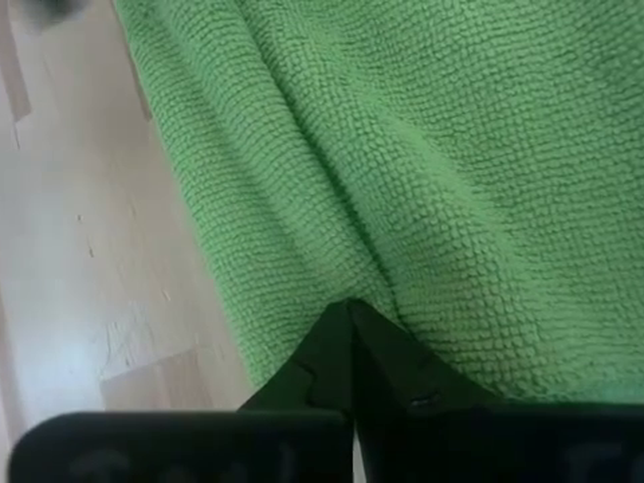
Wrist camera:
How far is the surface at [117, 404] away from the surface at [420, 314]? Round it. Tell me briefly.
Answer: My estimate is 4 inches.
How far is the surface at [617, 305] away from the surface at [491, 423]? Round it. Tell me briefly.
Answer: My estimate is 3 inches.
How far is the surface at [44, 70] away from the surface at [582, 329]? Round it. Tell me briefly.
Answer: My estimate is 7 inches.
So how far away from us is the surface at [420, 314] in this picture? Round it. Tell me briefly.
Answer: I'd say 4 inches.
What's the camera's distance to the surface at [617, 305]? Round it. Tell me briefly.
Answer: 4 inches or so.
